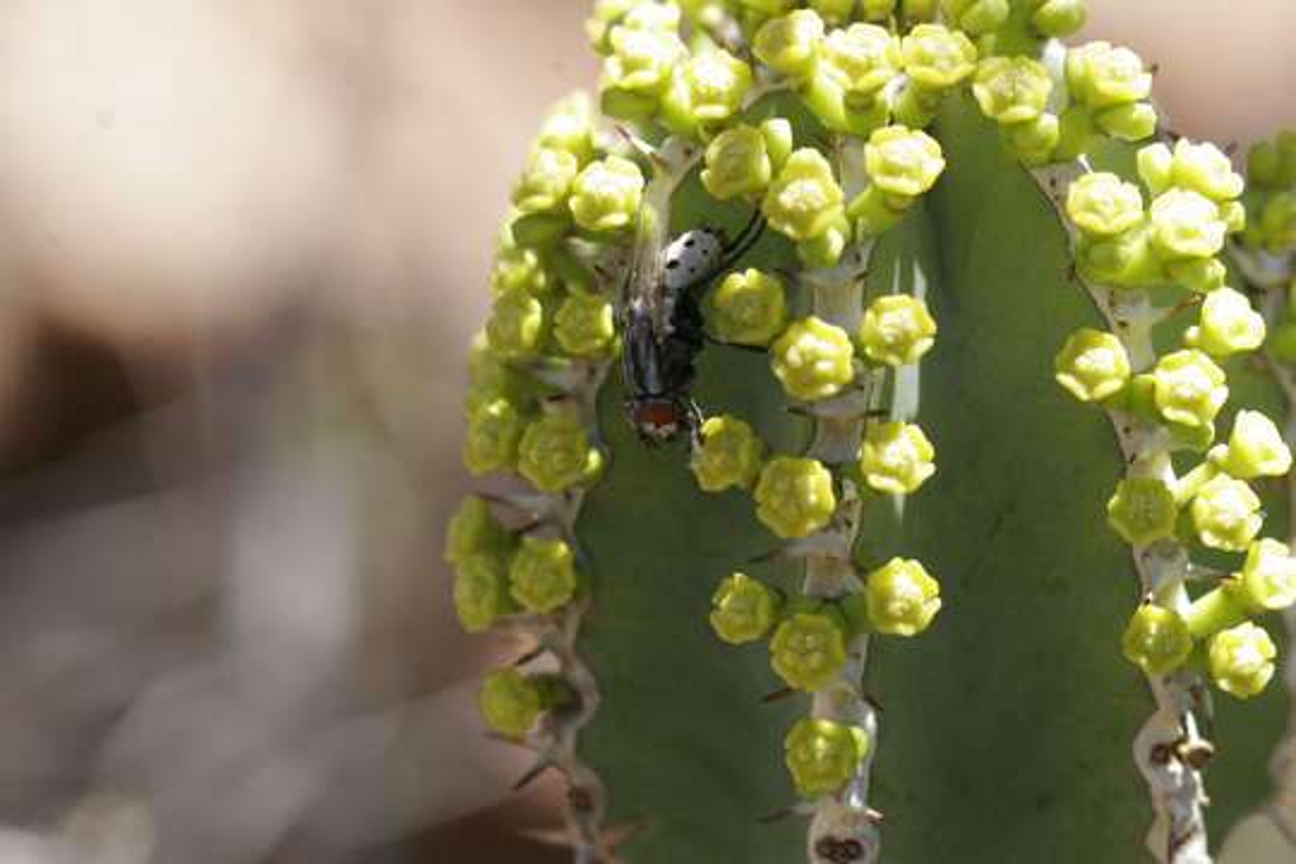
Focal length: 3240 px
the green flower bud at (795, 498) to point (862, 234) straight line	1.5 centimeters
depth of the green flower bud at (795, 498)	18.0 centimeters
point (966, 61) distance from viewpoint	18.2 centimeters
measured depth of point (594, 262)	19.2 centimeters
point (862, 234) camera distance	18.1 centimeters
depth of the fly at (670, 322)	18.6 centimeters
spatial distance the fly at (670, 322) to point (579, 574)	1.8 centimeters
